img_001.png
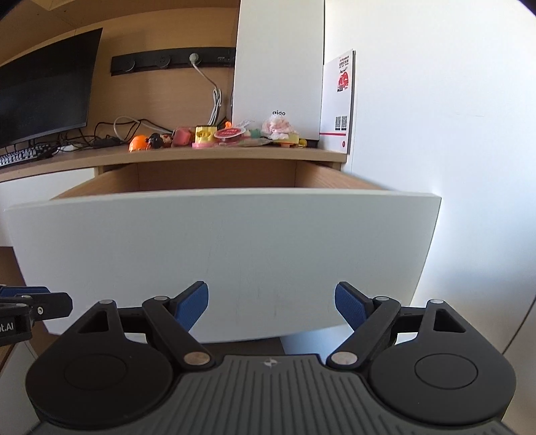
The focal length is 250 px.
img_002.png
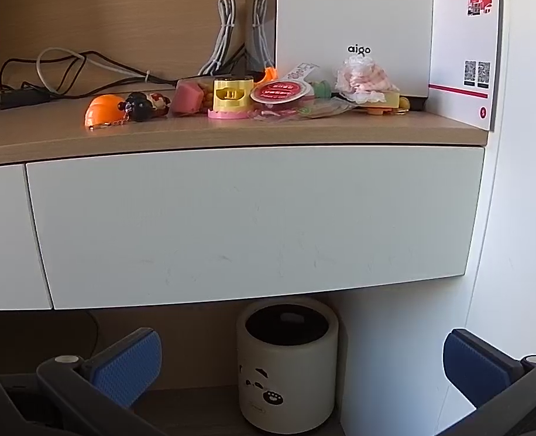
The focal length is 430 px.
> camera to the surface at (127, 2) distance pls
82.2 cm
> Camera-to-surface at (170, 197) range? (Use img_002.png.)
40.1 cm
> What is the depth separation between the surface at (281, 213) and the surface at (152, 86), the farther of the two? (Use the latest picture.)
46.6 cm
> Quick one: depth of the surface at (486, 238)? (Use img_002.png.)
44.7 cm
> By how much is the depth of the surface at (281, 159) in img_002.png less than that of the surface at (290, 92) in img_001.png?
11.4 cm
